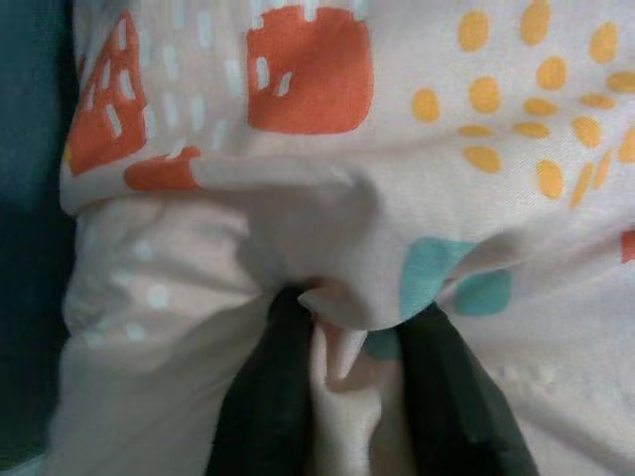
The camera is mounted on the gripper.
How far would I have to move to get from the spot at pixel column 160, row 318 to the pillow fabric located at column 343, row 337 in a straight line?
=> 5.0 cm
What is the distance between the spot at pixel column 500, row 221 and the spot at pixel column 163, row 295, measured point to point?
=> 7.9 cm
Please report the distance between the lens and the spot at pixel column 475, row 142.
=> 7.2 cm
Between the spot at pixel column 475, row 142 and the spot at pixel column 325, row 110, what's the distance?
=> 2.9 cm
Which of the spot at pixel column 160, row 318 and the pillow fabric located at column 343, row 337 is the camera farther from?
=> The spot at pixel column 160, row 318
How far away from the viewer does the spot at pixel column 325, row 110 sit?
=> 8.1 cm
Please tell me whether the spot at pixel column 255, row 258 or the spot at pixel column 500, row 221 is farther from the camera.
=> The spot at pixel column 255, row 258
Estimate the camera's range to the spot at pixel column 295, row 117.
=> 8.4 cm
